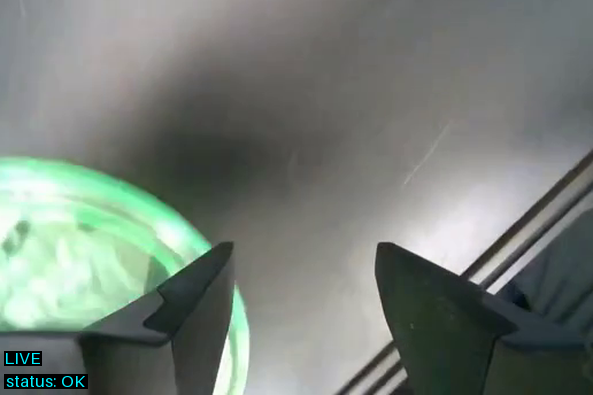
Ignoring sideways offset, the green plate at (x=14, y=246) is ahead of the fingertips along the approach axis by 0.031 metres.
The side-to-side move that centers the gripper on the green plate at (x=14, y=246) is 0.110 metres left.
